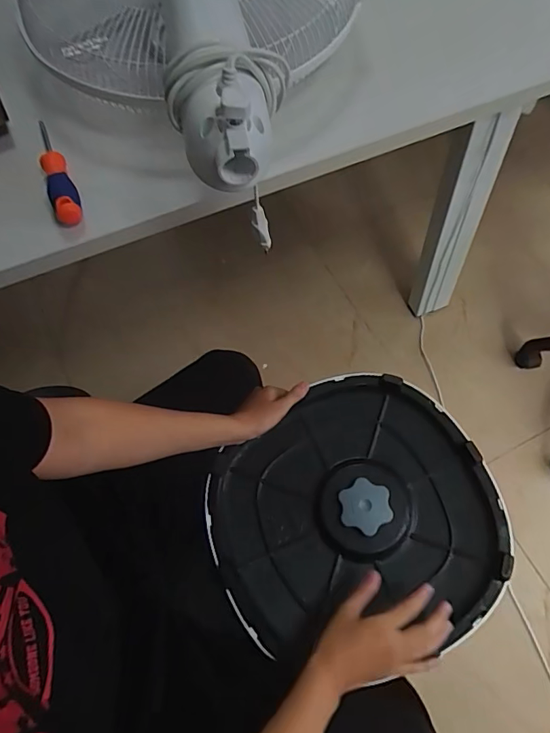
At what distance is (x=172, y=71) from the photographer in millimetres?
380

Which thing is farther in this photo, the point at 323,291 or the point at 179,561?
the point at 323,291

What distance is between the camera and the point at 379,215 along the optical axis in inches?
57.31

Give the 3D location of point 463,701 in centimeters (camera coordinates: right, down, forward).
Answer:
(41.5, 73.8, 106.2)

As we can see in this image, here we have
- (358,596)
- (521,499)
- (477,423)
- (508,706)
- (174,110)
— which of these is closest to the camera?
(174,110)

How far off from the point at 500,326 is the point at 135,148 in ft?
3.713

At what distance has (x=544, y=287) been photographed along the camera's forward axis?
1418mm

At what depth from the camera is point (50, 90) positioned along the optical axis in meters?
0.637

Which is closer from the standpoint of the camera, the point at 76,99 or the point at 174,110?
the point at 174,110

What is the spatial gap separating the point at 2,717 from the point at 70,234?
46.0cm

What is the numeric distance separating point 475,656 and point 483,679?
4.4 centimetres

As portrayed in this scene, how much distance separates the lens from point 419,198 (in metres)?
1.440

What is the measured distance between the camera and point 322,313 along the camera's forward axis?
1.421 meters

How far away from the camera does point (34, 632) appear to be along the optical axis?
41.1 centimetres

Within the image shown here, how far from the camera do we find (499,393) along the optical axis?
1323mm

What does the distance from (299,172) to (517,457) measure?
3.271 ft

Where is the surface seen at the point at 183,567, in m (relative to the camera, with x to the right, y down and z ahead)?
(-0.120, 0.265, 0.635)

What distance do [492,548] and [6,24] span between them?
3.087 feet

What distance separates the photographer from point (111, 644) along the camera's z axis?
0.517 m

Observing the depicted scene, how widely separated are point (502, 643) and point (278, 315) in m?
0.986

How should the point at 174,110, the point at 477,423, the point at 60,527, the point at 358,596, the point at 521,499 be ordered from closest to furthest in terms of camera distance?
the point at 174,110
the point at 60,527
the point at 358,596
the point at 521,499
the point at 477,423

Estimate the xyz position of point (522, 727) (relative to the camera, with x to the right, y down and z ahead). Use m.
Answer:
(0.524, 0.764, 1.020)

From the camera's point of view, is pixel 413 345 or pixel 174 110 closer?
pixel 174 110
